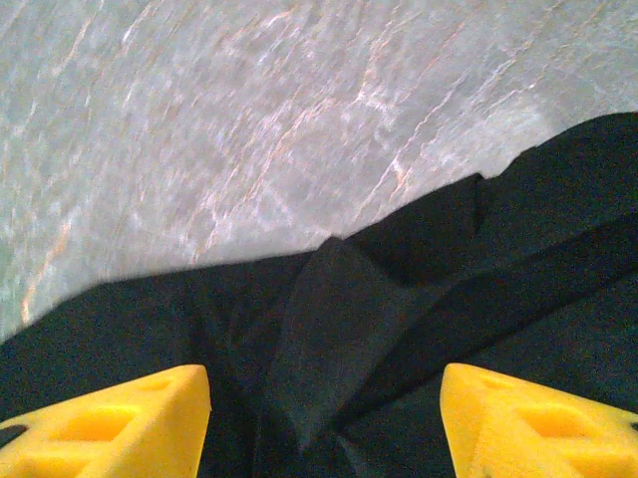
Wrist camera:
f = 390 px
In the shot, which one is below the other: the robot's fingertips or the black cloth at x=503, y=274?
the robot's fingertips

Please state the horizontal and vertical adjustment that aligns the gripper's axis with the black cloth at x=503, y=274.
right 84 millimetres, down 23 millimetres

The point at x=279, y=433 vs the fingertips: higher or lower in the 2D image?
lower

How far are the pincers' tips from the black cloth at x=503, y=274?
123 millimetres

